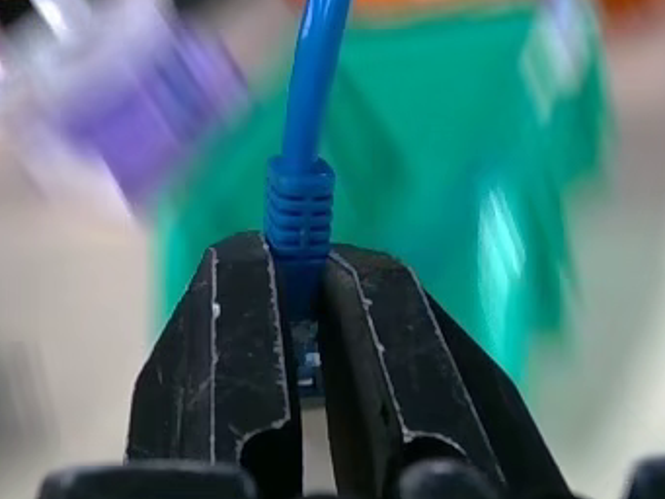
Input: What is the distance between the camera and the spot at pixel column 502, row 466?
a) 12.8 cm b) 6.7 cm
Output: b)
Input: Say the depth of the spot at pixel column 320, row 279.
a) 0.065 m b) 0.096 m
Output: b)
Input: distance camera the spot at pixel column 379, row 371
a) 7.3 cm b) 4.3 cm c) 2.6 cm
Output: a)
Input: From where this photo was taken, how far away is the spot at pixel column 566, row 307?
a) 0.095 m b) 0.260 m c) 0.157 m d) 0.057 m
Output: b)
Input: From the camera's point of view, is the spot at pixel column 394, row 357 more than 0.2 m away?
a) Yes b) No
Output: b)
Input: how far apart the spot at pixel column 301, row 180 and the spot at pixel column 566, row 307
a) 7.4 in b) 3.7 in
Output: a)
